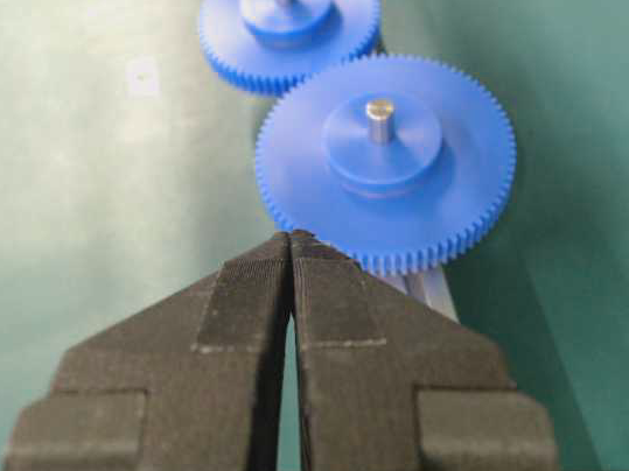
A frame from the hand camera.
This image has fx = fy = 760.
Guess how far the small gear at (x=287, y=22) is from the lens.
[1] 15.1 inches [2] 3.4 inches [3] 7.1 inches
1
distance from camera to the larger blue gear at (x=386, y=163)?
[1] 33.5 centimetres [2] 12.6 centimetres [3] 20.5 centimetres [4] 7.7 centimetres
1
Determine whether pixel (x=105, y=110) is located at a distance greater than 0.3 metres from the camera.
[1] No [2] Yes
2
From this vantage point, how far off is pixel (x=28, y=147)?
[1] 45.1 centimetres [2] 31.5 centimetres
1
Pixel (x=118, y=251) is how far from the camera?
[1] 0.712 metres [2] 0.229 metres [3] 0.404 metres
3
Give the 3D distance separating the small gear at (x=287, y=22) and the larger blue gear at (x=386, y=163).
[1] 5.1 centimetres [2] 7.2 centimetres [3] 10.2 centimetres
3
